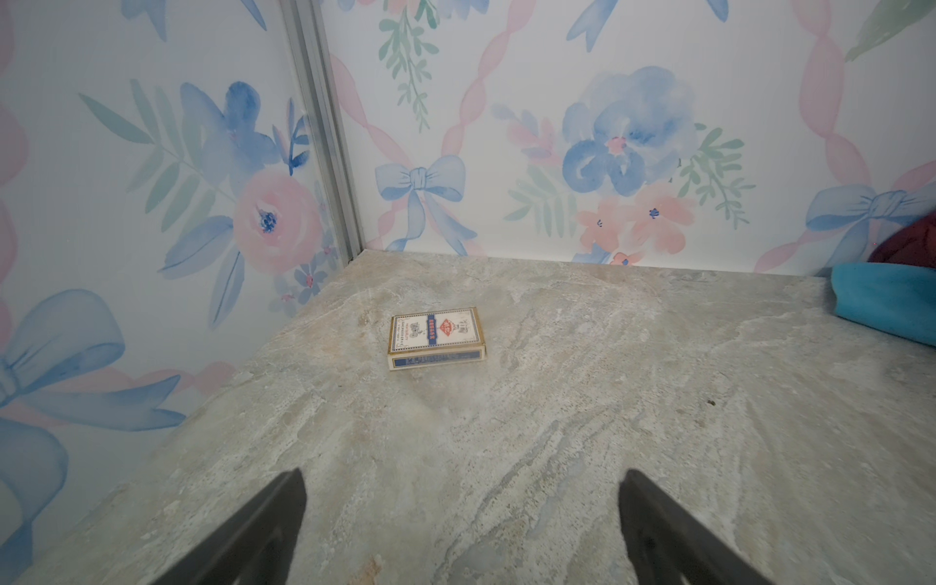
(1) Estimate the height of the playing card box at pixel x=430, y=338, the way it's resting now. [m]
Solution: 0.019 m
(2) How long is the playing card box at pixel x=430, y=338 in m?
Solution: 0.088 m
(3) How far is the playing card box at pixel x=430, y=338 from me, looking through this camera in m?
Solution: 0.307 m
